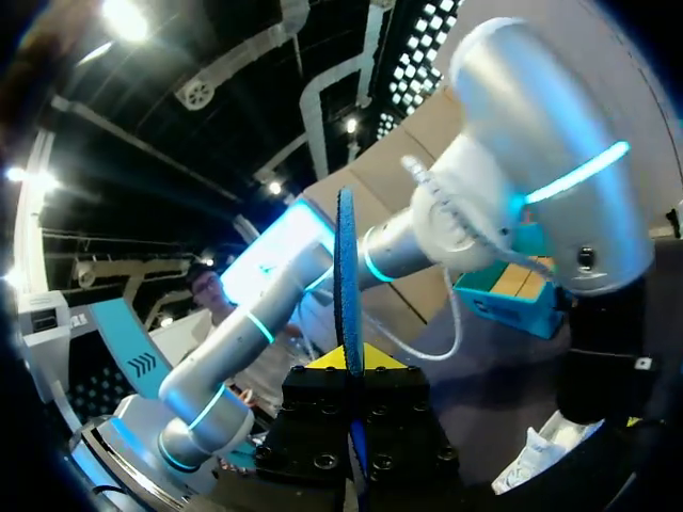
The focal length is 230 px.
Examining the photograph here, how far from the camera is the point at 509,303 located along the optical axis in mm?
454

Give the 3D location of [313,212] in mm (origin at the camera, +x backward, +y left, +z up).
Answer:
(-1857, 370, 421)

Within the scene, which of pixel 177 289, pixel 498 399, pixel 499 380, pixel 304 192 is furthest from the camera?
pixel 177 289

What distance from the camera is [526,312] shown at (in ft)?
1.329

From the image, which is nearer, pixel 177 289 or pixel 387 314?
pixel 387 314

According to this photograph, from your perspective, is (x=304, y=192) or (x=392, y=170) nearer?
(x=304, y=192)

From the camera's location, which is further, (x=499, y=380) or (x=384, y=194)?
(x=384, y=194)

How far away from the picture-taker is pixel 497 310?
1.769 feet

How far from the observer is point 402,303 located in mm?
2024

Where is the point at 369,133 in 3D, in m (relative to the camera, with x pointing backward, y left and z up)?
(-5.687, -0.372, 3.678)

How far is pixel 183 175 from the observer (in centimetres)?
345.1

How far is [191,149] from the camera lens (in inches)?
123.55

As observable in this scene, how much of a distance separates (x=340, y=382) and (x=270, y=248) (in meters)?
1.848

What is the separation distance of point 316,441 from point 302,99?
5.398m

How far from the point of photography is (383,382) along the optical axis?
7.6cm

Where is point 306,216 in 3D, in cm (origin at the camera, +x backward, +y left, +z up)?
(-183.9, 42.1, 39.1)

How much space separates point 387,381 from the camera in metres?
0.077

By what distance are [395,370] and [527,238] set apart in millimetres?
779

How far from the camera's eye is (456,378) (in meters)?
0.552

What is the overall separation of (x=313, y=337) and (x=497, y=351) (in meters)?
2.020

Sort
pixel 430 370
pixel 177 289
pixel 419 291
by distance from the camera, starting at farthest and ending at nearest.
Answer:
pixel 177 289 > pixel 419 291 > pixel 430 370

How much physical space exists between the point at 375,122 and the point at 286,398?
22.202 feet

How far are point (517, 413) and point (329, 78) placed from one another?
5.571 meters
